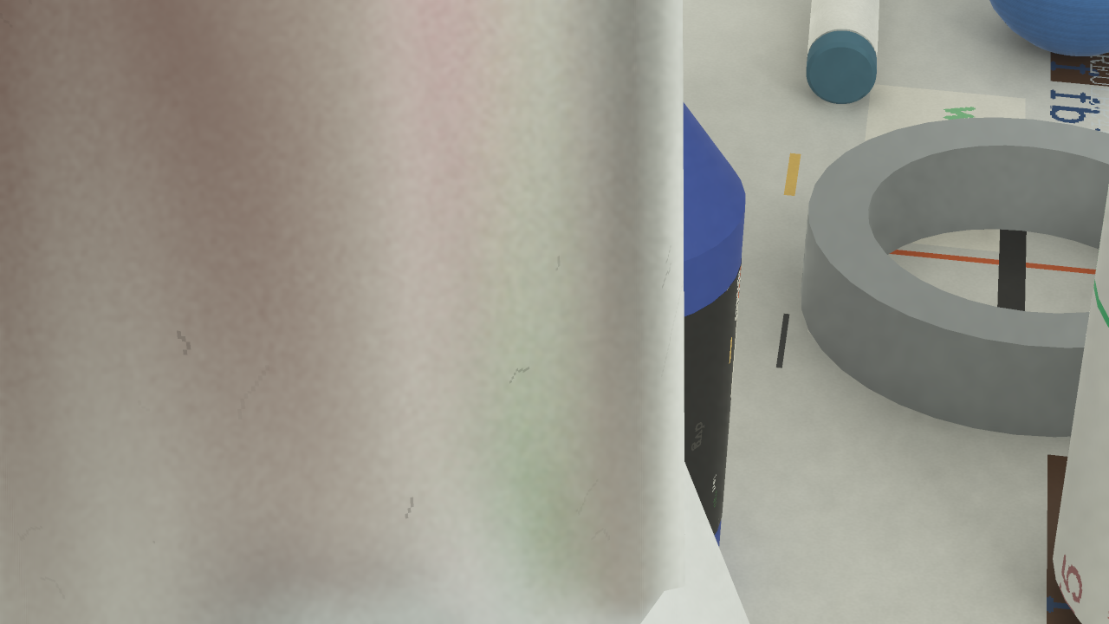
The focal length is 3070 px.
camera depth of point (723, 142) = 80 cm.
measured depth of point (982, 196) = 76 cm.
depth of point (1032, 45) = 85 cm.
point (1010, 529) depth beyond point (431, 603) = 36 cm.
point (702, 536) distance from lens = 37 cm.
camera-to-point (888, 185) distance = 74 cm.
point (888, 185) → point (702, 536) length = 38 cm.
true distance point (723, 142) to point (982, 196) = 7 cm.
